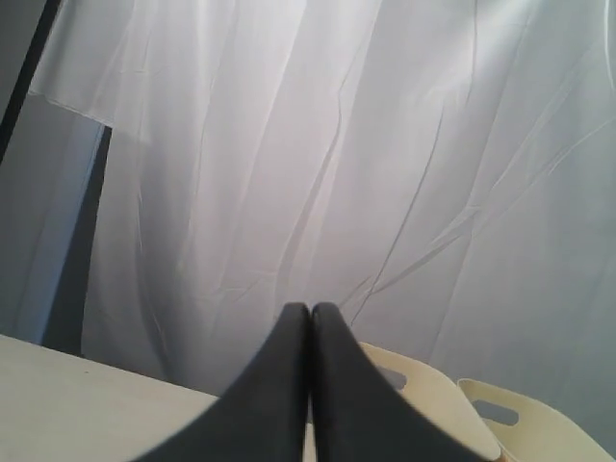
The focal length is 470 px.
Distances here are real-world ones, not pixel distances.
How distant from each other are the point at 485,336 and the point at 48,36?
3.015 feet

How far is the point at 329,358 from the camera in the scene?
89 mm

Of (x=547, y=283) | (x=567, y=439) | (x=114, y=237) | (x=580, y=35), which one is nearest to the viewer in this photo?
(x=567, y=439)

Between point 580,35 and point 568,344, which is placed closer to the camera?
point 580,35

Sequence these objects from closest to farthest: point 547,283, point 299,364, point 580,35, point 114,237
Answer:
point 299,364
point 580,35
point 547,283
point 114,237

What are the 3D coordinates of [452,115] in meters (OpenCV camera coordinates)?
(0.248, -0.160, 0.808)

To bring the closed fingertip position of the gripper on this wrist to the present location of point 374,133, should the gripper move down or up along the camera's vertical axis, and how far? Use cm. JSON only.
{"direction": "up", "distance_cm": 16.2}

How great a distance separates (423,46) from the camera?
0.795 meters

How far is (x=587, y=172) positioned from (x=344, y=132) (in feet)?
1.392

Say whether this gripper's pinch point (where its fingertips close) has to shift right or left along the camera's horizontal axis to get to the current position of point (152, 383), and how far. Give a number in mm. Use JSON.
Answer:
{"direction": "left", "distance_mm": 224}

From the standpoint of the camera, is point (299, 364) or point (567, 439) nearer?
point (299, 364)

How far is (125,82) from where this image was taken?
85.3cm

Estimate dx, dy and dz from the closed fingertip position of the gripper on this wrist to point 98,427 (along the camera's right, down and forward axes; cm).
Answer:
(-24.5, 22.3, 44.1)

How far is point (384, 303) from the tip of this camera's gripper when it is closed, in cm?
76.2

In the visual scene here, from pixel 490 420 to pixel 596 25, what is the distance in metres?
0.662

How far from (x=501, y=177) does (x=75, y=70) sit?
2.512 feet

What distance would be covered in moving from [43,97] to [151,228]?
0.954ft

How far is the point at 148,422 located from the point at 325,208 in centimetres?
42.3

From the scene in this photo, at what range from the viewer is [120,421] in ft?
1.919

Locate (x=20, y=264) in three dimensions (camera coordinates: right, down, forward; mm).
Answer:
(-613, 117, 1027)

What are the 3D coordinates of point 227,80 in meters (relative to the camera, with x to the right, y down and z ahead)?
(-0.135, -0.220, 0.812)

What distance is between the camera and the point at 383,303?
856mm

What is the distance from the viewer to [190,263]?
0.875m

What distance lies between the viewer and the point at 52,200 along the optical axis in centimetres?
97.5

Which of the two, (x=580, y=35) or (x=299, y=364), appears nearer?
(x=299, y=364)

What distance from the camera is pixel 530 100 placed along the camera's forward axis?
806 mm

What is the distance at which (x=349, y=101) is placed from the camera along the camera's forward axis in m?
0.803
